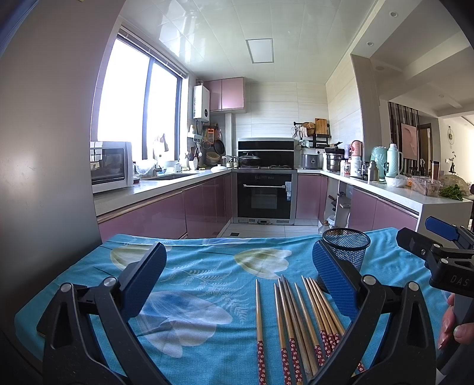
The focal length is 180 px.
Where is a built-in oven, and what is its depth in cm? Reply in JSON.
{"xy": [265, 195], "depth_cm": 252.3}
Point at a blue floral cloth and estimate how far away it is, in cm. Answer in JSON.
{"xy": [195, 325], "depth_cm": 20.1}
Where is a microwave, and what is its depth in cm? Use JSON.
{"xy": [111, 158], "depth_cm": 74.3}
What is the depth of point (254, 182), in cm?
251.8
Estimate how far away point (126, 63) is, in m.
1.154
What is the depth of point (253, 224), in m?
2.605
